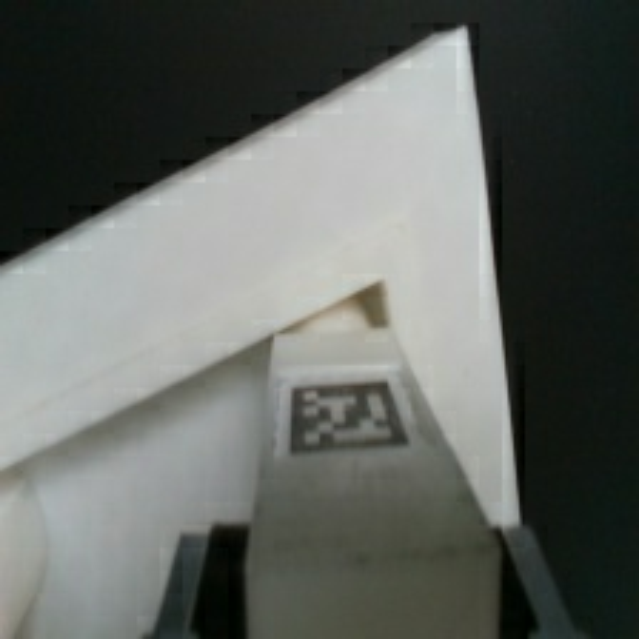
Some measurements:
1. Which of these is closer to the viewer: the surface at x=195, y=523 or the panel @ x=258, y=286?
The panel @ x=258, y=286
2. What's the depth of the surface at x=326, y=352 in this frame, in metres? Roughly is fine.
0.11 m
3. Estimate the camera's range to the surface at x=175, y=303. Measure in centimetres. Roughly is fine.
11 cm
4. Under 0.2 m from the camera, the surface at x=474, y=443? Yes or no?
Yes
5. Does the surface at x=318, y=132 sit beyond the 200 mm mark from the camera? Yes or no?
No
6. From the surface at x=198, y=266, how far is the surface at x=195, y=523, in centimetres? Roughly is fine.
6 cm
